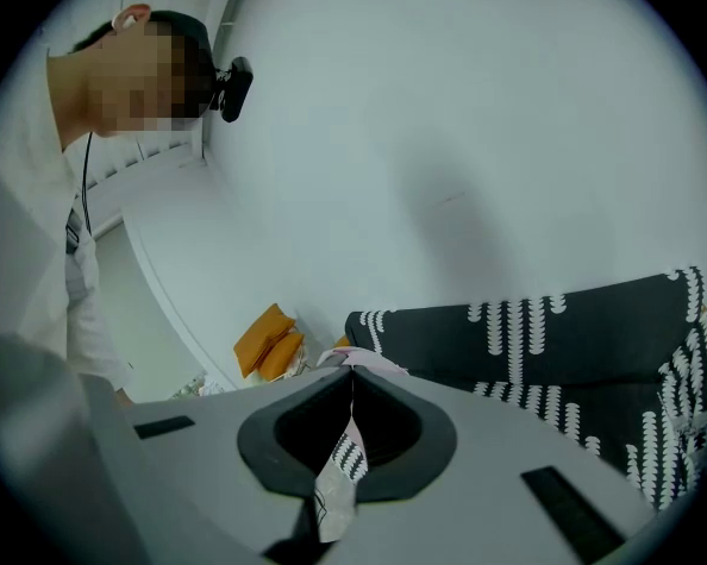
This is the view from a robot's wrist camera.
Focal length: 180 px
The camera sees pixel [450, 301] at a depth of 0.63 m.
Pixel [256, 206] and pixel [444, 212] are 1.34 m apart.
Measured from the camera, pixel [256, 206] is 1.25 m away.
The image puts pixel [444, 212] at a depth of 0.49 m.
